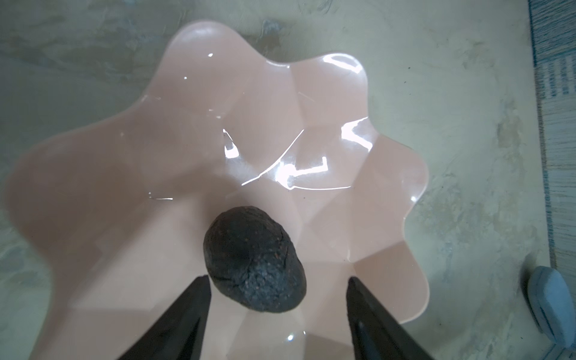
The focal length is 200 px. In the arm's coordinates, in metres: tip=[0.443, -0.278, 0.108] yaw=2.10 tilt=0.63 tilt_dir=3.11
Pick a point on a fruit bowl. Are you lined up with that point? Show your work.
Fruit bowl: pixel (241, 129)
Spot straight below the gripper: (260, 270)
Error right in the picture: about -0.005 m
Error up in the picture: about 0.085 m
Picture right, in the arm's axes = (cos(yaw), sin(yaw)) = (cos(2.10), sin(2.10)) = (-0.505, 0.863)
Picture up, in the arm's axes = (-sin(yaw), cos(yaw)) = (-0.863, -0.505)
Move = error right * picture right + error up * picture up = -0.005 * (-0.505, 0.863) + 0.085 * (-0.863, -0.505) = (-0.071, -0.047) m
Goal = tip + move = (0.443, -0.278) + (-0.071, -0.047) = (0.372, -0.325) m
Length of the move = sqrt((-0.071)^2 + (-0.047)^2) = 0.085 m
Lined up (within 0.02 m)? 0.085 >= 0.02, so no
